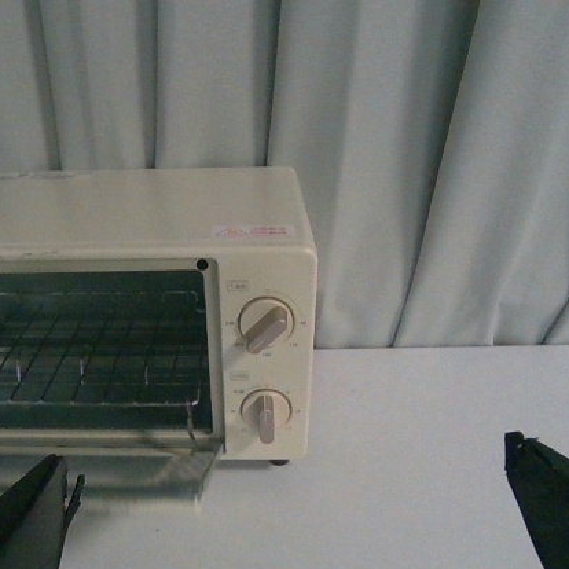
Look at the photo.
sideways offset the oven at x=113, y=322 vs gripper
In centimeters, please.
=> 11 cm left
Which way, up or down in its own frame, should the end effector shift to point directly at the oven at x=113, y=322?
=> down
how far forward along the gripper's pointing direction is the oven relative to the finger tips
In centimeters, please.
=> approx. 38 cm
